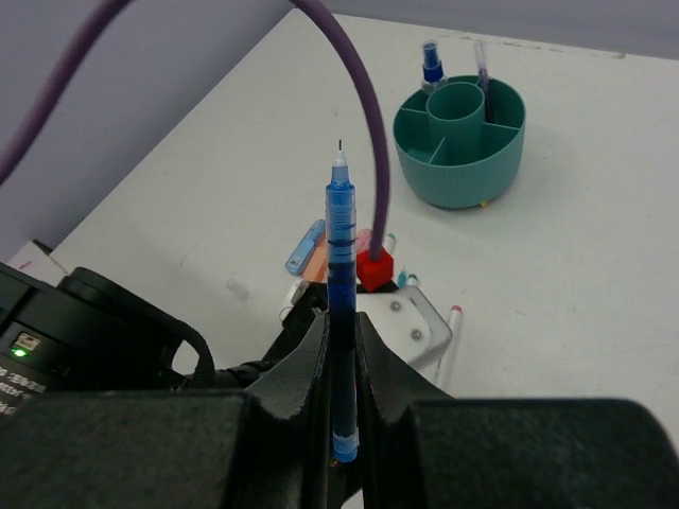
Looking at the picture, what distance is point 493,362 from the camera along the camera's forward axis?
42.3 cm

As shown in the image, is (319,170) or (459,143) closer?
(459,143)

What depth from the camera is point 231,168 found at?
687mm

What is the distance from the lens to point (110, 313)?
16.6 centimetres

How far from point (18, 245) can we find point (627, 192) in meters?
0.919

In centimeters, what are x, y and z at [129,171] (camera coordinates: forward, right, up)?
(80.6, -42.4, 17.4)

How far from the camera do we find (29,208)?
0.698 metres

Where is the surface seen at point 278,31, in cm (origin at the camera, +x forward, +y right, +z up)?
(87.1, -14.6, 48.3)

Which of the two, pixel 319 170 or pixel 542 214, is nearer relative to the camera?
pixel 542 214

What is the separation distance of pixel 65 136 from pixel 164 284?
0.339m

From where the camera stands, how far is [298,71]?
2.544 feet

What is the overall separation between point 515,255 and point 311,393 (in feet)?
1.447

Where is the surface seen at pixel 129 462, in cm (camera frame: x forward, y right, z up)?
(3.1, -1.6, -1.5)

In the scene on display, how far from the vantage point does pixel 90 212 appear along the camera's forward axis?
740 mm

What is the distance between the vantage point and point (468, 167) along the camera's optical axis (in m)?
0.440

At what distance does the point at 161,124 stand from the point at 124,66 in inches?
4.76

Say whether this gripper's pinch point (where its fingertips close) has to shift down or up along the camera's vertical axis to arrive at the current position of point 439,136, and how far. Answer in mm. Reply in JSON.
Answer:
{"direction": "up", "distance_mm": 158}

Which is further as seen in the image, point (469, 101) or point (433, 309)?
point (469, 101)

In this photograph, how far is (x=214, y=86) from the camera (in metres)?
0.868

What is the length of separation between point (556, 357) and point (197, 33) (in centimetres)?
83.3

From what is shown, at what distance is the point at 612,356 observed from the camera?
1.295ft

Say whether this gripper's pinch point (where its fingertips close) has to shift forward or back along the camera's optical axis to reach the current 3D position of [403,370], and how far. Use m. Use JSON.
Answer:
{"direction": "back", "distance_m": 0.055}

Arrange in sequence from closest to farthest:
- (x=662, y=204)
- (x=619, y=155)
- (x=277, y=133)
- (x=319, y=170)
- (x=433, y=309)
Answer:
(x=433, y=309) < (x=662, y=204) < (x=619, y=155) < (x=319, y=170) < (x=277, y=133)

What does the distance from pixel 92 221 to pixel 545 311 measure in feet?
2.369

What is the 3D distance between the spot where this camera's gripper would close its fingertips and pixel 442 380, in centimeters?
30.9

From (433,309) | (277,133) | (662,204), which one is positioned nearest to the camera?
(433,309)

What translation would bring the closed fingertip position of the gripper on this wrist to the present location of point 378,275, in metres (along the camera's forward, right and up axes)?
(0.085, 0.018, 0.010)
